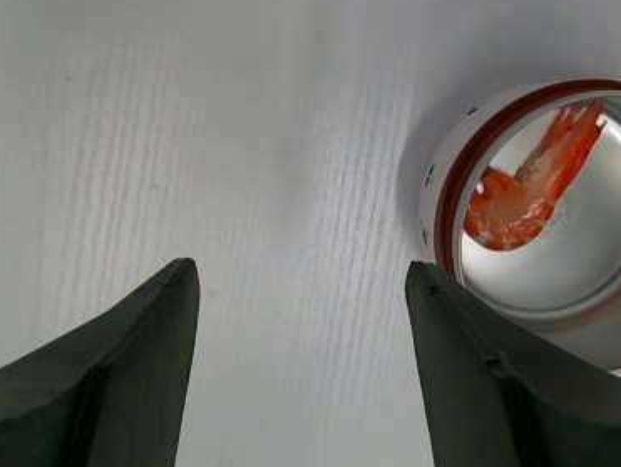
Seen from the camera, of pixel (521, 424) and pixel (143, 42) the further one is pixel (143, 42).
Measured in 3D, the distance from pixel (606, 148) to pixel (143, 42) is 20.2cm.
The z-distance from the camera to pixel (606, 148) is 27.9cm.
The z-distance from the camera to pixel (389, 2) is 26.7cm.
